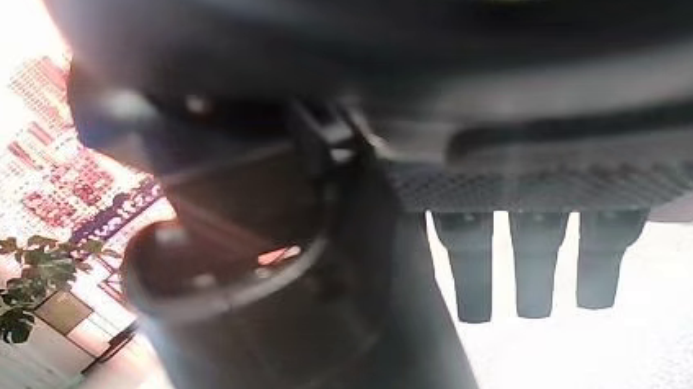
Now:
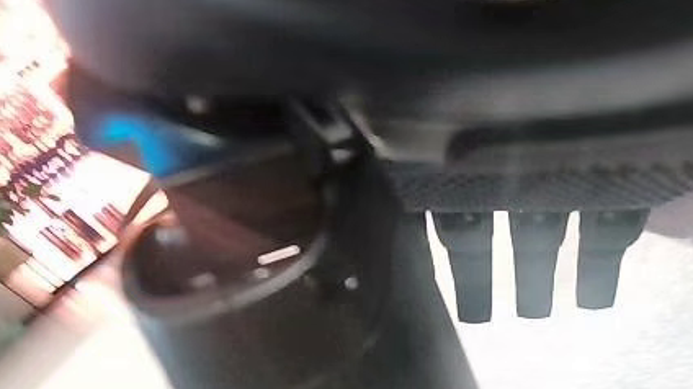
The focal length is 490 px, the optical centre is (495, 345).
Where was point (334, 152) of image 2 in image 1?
on the gripper
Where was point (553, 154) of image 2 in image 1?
on the gripper
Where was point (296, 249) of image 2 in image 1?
moved
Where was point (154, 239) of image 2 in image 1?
on the gripper
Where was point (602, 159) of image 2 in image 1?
on the gripper
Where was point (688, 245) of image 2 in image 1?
out of view
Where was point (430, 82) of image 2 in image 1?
on the gripper
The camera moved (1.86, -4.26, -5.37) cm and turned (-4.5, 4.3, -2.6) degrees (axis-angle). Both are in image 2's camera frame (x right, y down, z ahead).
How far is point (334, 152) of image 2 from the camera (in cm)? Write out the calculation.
Same point in image 1: it moves with the camera, so can't triangulate
Depth ~ 5.7 cm
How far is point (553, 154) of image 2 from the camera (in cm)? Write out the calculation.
Same point in image 1: it moves with the camera, so can't triangulate
Depth ~ 6.3 cm
